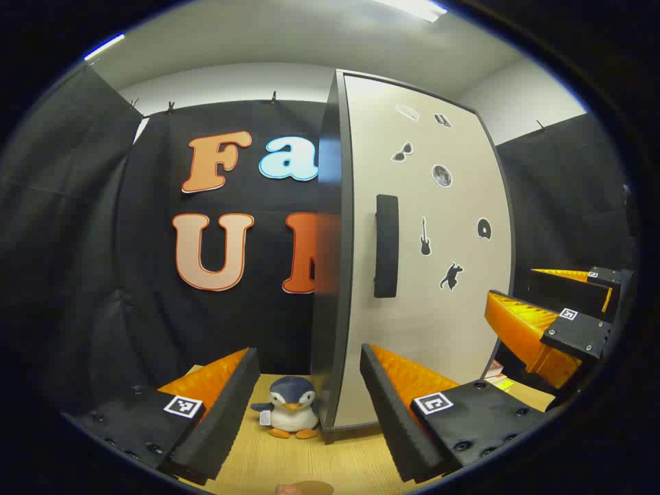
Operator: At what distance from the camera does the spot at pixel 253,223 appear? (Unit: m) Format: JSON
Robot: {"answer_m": 0.779}
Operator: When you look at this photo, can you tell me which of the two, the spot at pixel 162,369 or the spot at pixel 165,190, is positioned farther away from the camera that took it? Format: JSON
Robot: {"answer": "spot at pixel 165,190"}
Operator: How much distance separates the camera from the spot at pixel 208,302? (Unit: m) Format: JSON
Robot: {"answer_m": 0.724}
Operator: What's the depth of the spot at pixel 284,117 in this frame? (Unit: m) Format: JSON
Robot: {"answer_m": 0.861}
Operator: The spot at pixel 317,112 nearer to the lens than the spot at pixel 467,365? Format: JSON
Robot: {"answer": false}
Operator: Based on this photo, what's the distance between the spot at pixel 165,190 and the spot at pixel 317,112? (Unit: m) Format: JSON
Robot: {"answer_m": 0.826}
